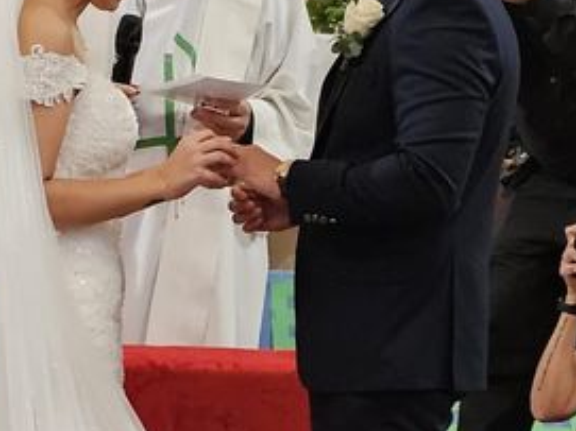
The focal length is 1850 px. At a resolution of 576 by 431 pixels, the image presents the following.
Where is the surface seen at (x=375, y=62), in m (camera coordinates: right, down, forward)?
(0.16, -0.28, 3.39)

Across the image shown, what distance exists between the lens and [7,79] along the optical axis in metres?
3.44

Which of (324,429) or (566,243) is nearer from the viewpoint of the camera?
(324,429)

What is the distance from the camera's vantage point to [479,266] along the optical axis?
3433 mm

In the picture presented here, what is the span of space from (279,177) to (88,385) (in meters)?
0.54

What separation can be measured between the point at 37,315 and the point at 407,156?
779 millimetres

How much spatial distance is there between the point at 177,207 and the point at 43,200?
1480 mm

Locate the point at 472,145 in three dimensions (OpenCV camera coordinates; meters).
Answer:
(0.33, -0.13, 3.29)

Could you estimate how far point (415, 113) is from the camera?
3.27 metres

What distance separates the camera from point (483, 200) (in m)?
3.42

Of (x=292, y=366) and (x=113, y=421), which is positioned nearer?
(x=113, y=421)

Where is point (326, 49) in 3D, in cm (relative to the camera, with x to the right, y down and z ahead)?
(13, -55, 614)

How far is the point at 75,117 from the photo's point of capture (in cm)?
358

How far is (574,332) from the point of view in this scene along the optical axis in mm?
4222

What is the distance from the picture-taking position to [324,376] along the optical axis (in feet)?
11.0

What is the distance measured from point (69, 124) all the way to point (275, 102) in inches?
59.3

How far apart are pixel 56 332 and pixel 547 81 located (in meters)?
1.39

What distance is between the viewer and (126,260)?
4.95m

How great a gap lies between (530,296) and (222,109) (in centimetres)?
116

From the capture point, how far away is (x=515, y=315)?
15.1 feet

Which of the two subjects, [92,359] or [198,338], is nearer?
[92,359]
